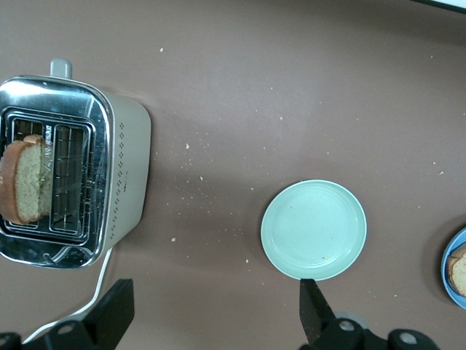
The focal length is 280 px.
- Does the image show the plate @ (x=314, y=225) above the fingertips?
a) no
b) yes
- b
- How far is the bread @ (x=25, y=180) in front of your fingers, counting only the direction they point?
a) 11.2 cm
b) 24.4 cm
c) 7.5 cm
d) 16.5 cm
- d
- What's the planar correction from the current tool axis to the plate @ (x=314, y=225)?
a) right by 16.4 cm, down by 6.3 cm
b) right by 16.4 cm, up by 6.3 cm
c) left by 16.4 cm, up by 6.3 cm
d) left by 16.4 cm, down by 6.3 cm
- a
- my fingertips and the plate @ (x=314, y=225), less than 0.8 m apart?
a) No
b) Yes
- b
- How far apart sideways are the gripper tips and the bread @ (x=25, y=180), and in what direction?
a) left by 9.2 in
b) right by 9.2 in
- a
